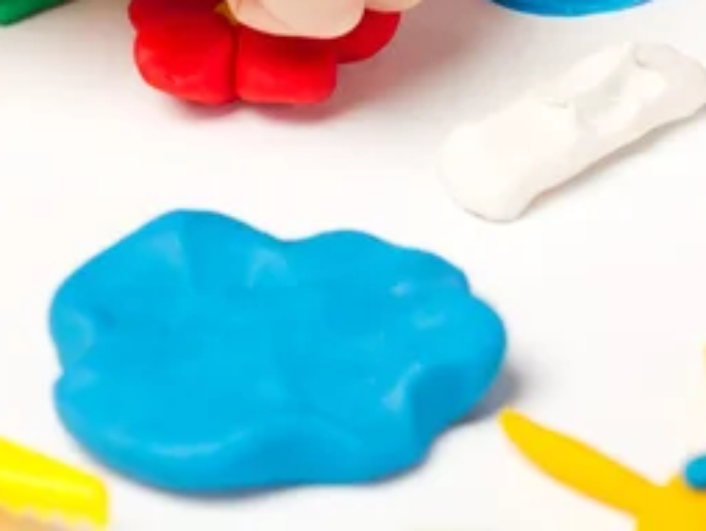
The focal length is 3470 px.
distance from camera to the red flower-shaped playdough @ [240, 51]: 50 cm
the blue playdough cloud shape @ [268, 357] depth value: 44 cm
the spot at [651, 159] camera depth: 49 cm
the white playdough piece @ [568, 126] z distance from camera: 48 cm
depth reading for the spot at [701, 154]: 49 cm
depth of the spot at [701, 315]: 46 cm
distance from camera to the spot at [62, 48]: 51 cm
